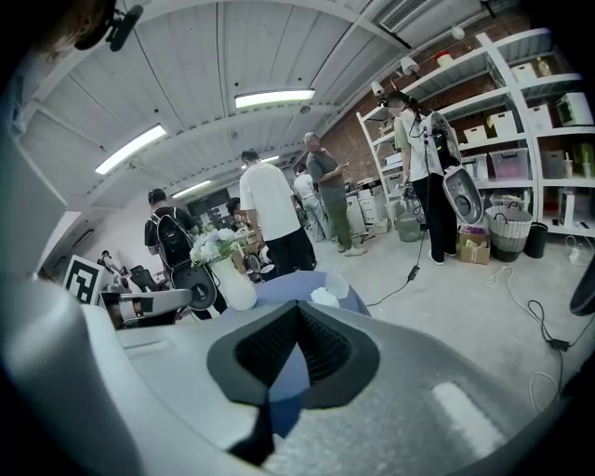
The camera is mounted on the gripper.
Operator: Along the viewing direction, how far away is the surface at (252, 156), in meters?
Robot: 1.138 m
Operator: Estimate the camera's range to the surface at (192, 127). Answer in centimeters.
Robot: 167.3 cm
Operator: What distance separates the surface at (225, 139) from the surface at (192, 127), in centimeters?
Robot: 86.6 cm
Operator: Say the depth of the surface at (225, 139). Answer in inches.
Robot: 97.8 in
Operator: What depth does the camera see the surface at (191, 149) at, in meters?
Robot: 2.206 m
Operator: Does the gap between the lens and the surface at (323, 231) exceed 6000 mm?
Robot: No
